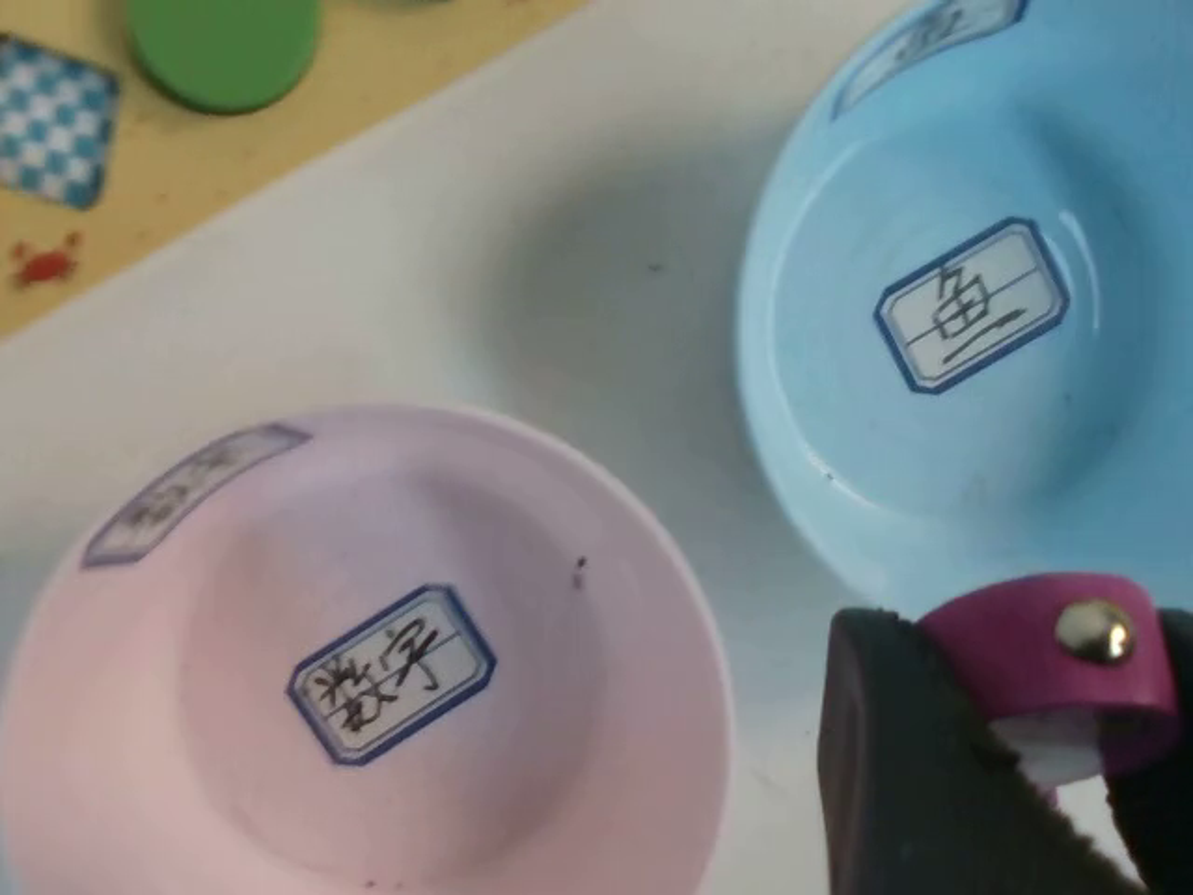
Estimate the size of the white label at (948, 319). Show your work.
True size ≈ 3.6 cm
Edges: (894, 351), (1048, 263)
Size in pixels = √((1048 − 894)² + (351 − 263)²) = 177 px
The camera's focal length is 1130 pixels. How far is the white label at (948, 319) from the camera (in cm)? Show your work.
Distance from the camera = focal length × true size ÷ size in pixels = 1130 × 3.6 ÷ 177 = 23.0 cm
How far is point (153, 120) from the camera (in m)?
0.21
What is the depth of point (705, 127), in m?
0.23
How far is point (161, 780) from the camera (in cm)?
21.7
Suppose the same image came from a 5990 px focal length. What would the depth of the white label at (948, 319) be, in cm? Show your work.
Distance from the camera = focal length × true size ÷ size in pixels = 5990 × 3.6 ÷ 177 = 121.8 cm
